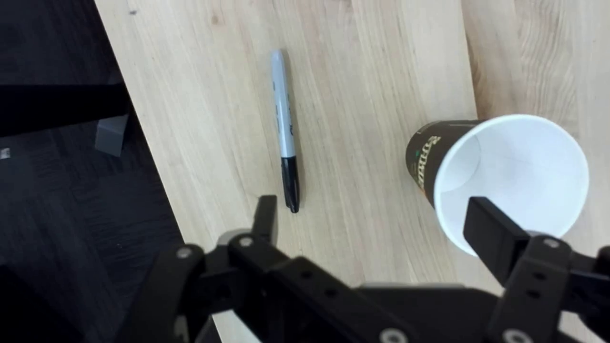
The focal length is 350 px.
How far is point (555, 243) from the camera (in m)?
0.115
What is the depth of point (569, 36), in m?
0.287
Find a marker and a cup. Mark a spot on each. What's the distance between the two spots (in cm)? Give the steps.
Marker: pixel (278, 70), depth ≈ 27.9 cm
Cup: pixel (509, 158), depth ≈ 26.0 cm
Difference across the image ≈ 18.7 cm
Depth difference = 27.9 − 26.0 = 1.9 cm
Total distance = √(difference across the image² + depth difference²) = √(18.7² + 1.9²) = 18.8 cm
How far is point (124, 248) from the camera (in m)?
1.279
